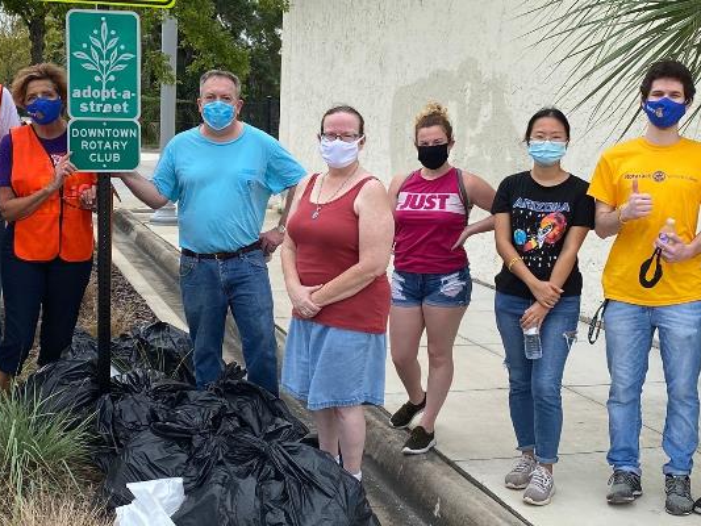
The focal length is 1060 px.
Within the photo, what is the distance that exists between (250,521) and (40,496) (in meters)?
1.01

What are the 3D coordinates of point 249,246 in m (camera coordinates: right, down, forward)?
(-0.47, -0.08, 4.97)

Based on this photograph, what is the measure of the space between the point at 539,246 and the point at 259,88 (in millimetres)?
37442

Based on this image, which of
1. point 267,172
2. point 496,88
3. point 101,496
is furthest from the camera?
point 496,88

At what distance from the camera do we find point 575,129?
8569 millimetres

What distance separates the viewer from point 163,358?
590 cm

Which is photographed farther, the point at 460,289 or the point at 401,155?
the point at 401,155

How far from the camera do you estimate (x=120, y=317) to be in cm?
800

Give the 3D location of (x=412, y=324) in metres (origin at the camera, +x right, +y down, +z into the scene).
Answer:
(0.29, 0.29, 5.03)

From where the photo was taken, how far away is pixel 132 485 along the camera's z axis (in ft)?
12.7

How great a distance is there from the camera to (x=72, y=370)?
5.18 m

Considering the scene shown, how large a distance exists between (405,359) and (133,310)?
414cm

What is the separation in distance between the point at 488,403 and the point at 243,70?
7384 millimetres

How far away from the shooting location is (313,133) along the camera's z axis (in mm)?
15570

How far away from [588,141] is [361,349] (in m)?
4.62

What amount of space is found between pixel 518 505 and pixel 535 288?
2.91 ft

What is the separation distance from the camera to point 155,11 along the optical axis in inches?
376

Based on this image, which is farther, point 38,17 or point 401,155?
point 401,155

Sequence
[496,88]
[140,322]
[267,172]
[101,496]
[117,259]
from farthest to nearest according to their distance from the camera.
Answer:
[117,259] → [496,88] → [140,322] → [267,172] → [101,496]

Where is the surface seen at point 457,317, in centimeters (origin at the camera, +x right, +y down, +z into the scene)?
(49, 25, 493)

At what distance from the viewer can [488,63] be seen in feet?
32.1

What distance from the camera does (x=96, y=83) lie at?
4.79 meters

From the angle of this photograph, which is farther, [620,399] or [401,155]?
[401,155]
